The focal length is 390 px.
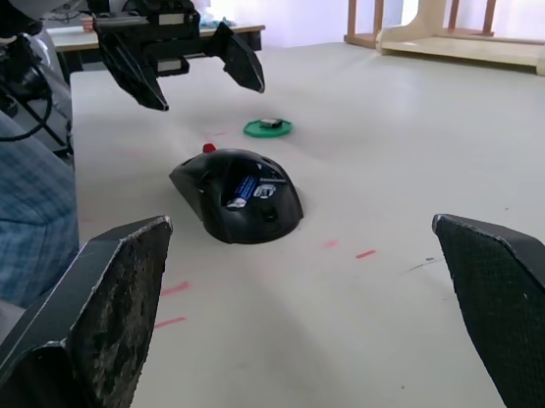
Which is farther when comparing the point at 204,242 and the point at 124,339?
the point at 204,242

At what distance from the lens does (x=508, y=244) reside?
7.4 centimetres

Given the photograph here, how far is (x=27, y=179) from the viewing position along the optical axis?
24.48 inches

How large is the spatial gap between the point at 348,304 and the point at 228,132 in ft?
0.84

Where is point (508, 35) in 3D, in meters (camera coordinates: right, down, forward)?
(0.503, -0.360, 0.818)

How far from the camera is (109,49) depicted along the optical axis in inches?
10.08

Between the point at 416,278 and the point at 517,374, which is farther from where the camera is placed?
the point at 416,278

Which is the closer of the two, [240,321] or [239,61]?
[240,321]

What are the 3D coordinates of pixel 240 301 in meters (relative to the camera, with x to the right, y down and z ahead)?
(-0.015, 0.044, 0.174)

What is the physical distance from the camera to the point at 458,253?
0.305 feet

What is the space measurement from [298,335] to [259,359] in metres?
0.02

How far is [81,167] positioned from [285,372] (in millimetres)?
262

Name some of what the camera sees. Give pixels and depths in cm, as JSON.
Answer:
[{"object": "flat green tray", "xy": [268, 132], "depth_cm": 36.4}]

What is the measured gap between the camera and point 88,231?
0.23 meters

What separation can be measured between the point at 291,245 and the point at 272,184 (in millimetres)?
39

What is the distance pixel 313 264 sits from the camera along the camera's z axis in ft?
0.65

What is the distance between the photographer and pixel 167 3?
262mm

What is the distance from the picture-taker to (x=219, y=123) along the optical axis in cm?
41.6
